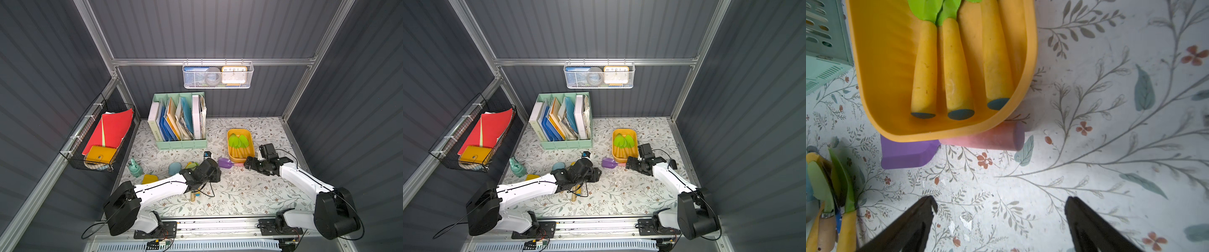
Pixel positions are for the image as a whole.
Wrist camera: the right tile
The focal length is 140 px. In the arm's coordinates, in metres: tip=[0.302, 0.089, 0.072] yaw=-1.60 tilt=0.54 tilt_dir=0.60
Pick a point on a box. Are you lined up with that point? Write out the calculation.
Box: pixel (878, 65)
Where the gripper would land: (1021, 171)
Gap right in the picture ~ -0.139 m
Gap up in the picture ~ 0.103 m
Picture right, in the arm's axes = (cos(yaw), sin(yaw)) = (cos(-1.60), sin(-1.60)) = (-0.029, -1.000)
Picture up, in the arm's axes = (-sin(yaw), cos(yaw)) = (1.000, -0.029)
Move = gap right * picture right + gap up * picture up = -0.139 * (-0.029, -1.000) + 0.103 * (1.000, -0.029) = (0.107, 0.136) m
Goal = tip + move = (0.302, 0.089) + (0.107, 0.136) = (0.409, 0.225) m
Distance to move = sqrt(0.107**2 + 0.136**2) = 0.173 m
Lined up (within 0.02 m)? 0.173 >= 0.02, so no
